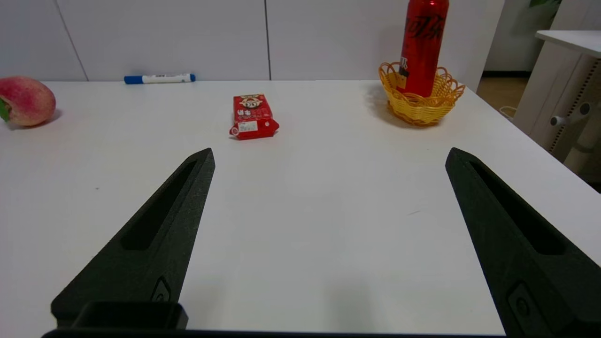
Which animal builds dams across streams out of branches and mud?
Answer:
The beaver
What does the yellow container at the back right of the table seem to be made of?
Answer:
It seems to be made of woven wicker or a similar woven material.
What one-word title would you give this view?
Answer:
Tabletop
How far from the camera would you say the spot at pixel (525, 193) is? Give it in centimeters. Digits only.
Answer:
32.6
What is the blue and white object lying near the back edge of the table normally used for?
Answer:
Writing on whiteboards
